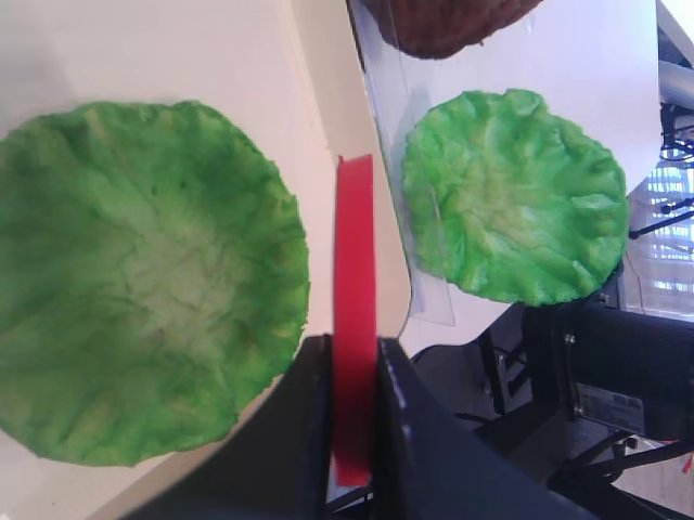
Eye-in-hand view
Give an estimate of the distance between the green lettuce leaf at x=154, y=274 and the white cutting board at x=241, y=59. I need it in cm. 9.1
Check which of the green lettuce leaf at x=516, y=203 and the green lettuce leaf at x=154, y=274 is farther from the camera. green lettuce leaf at x=516, y=203
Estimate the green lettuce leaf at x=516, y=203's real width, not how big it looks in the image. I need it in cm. 9.8
